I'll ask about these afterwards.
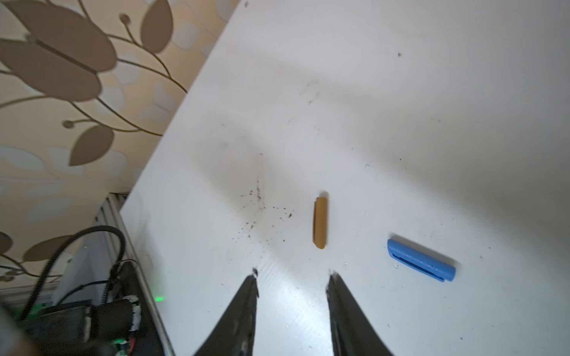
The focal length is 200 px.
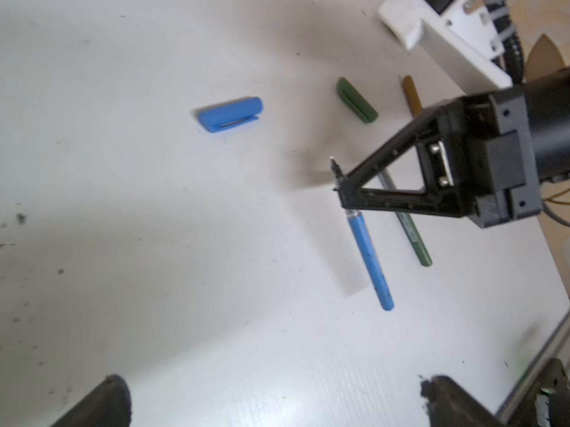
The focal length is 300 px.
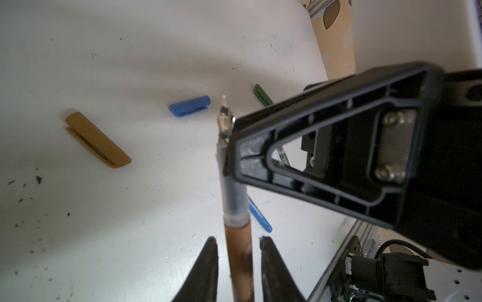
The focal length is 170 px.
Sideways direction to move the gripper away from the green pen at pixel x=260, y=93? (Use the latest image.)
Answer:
left
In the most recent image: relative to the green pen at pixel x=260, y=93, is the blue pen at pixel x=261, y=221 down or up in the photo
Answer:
down
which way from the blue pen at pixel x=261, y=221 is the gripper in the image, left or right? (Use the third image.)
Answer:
left
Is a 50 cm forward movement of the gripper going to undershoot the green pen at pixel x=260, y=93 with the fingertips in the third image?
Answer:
No.
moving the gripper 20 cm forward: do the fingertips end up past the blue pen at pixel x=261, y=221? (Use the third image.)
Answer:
Yes.
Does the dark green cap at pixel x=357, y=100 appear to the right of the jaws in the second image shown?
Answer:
Yes.
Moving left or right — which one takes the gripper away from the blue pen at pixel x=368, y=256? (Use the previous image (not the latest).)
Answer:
left
